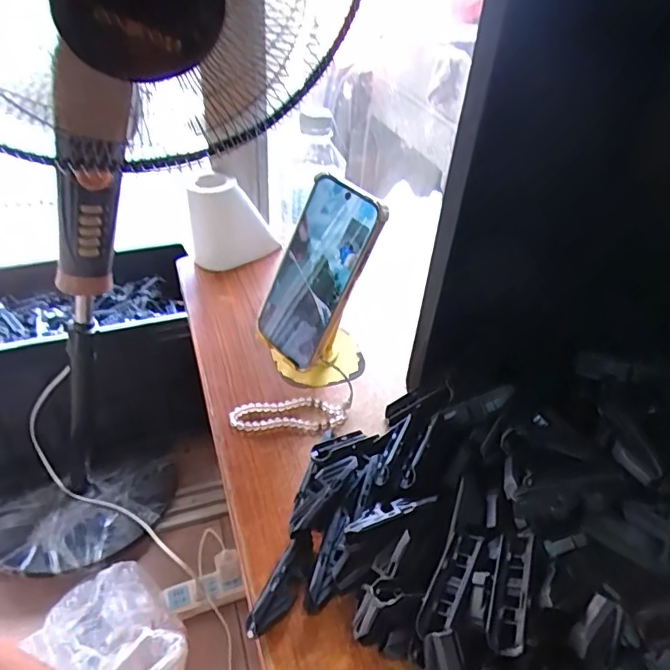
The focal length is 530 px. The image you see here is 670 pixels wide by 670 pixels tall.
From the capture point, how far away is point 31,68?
407 mm

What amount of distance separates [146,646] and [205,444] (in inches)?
19.24

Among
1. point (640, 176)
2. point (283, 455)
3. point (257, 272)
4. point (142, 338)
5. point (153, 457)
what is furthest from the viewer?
point (153, 457)

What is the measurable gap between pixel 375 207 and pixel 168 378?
754 mm

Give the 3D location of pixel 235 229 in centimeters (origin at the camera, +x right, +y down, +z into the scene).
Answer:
(-12.7, -13.5, 67.4)

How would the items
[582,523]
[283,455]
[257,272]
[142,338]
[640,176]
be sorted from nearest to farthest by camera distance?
1. [582,523]
2. [283,455]
3. [640,176]
4. [257,272]
5. [142,338]

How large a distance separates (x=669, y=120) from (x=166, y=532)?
3.285 feet

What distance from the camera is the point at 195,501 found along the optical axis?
41.19 inches

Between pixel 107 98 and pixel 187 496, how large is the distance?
2.563 ft

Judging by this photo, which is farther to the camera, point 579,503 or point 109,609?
point 109,609

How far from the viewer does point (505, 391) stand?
43.2cm

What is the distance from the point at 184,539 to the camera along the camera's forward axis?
1.013 m

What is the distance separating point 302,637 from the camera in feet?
1.103

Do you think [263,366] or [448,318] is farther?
[263,366]

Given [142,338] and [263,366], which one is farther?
[142,338]

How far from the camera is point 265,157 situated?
659 millimetres

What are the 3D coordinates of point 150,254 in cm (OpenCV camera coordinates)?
(-44.6, -19.6, 128.1)

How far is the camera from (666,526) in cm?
32.8

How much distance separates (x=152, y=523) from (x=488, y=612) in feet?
2.710

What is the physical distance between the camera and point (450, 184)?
37.3 centimetres

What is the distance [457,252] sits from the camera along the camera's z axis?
420mm

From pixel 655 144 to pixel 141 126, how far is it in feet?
1.737

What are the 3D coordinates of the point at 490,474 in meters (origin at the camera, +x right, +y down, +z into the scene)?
(0.115, 0.102, 0.389)
